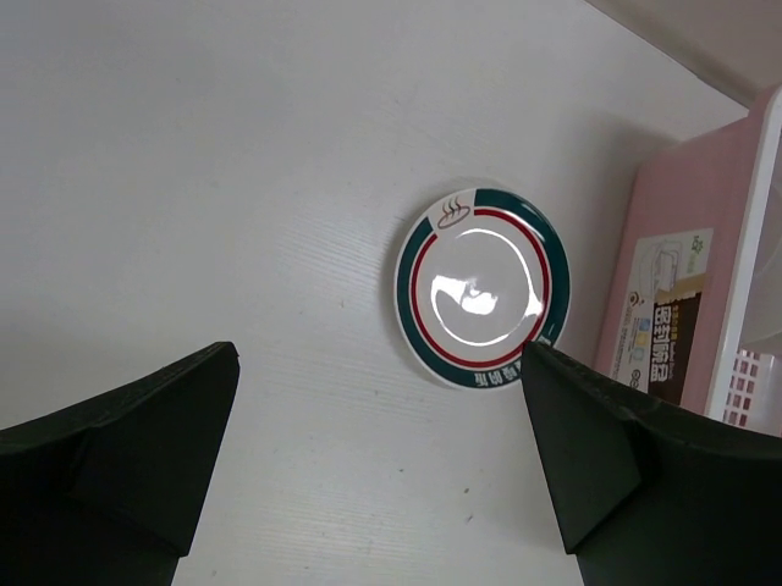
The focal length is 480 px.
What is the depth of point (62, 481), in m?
0.07
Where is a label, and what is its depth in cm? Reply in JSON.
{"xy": [661, 308], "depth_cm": 41.6}
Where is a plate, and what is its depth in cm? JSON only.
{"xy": [482, 281], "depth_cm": 43.3}
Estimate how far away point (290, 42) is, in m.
0.37
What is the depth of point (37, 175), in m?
0.31
